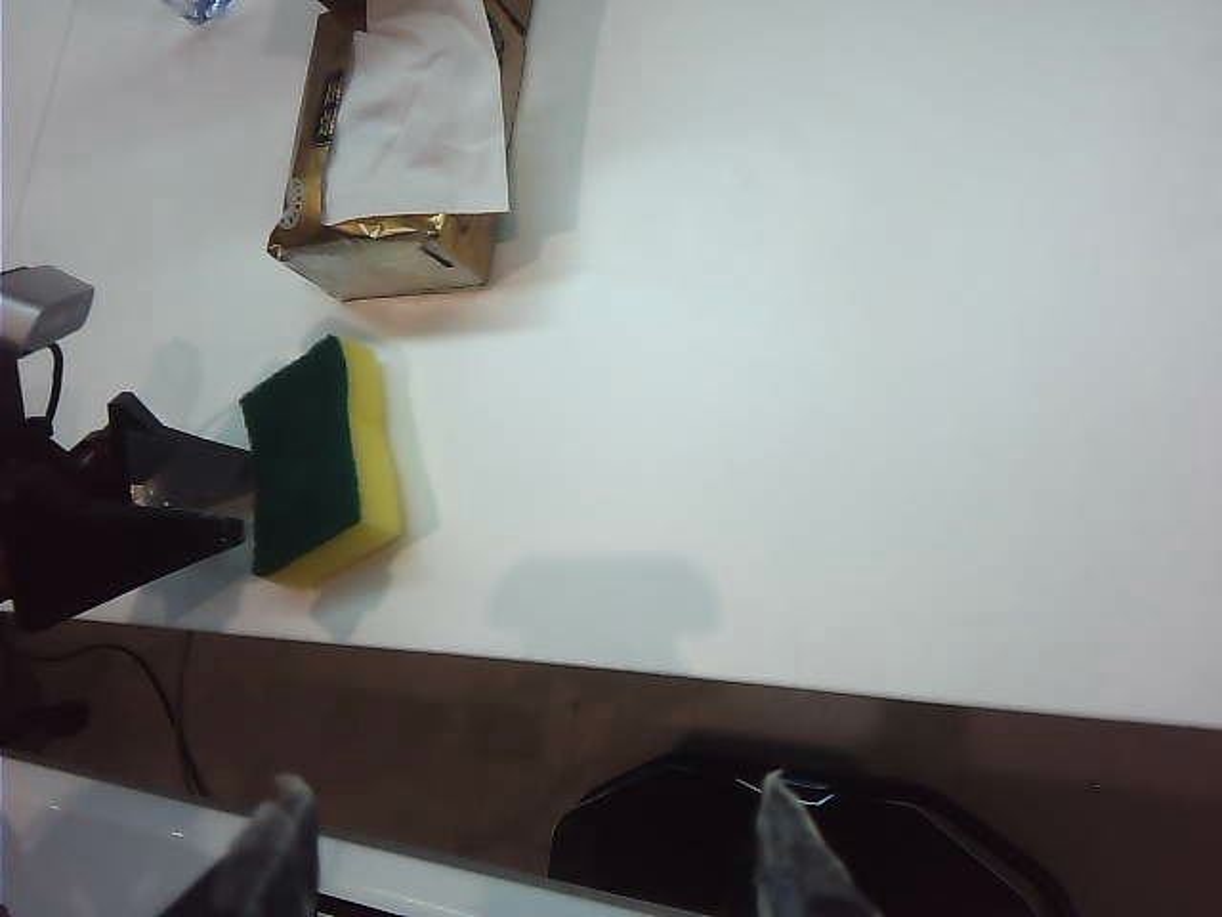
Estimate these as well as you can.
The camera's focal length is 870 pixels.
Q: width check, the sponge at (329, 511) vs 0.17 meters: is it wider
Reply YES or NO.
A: NO
